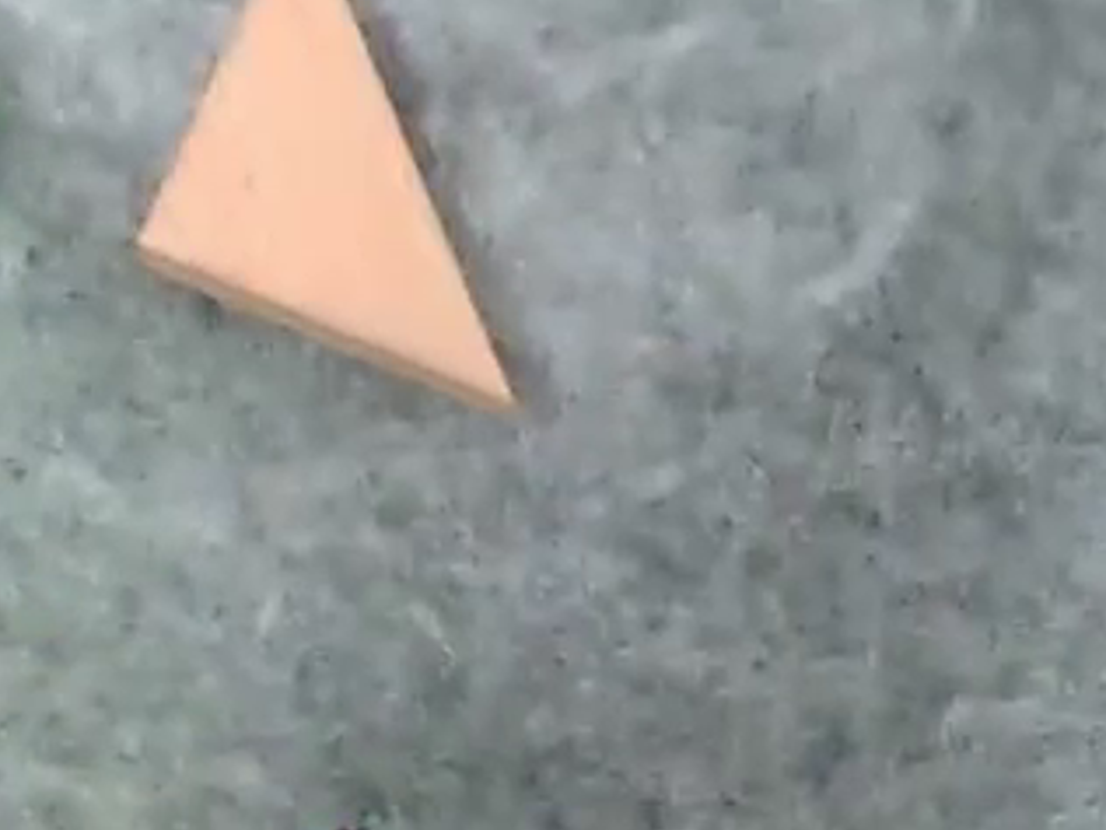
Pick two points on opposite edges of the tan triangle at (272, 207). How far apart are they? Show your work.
Real span ≈ 2.5 cm
Edge pixels: (147, 260), (412, 149)
Span in pixels = √((412 − 147)² + (260 − 149)²) = 287 px
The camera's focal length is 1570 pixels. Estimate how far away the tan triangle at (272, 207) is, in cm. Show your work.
Distance from the camera = focal length × real span / span in pixels = 1570 × 2.5 / 287 = 13.7 cm
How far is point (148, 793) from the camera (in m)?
0.140
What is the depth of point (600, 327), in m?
0.149
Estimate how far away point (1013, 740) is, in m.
0.158
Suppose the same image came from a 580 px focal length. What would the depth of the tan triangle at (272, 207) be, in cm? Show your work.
Distance from the camera = focal length × real span / span in pixels = 580 × 2.5 / 287 = 5.1 cm
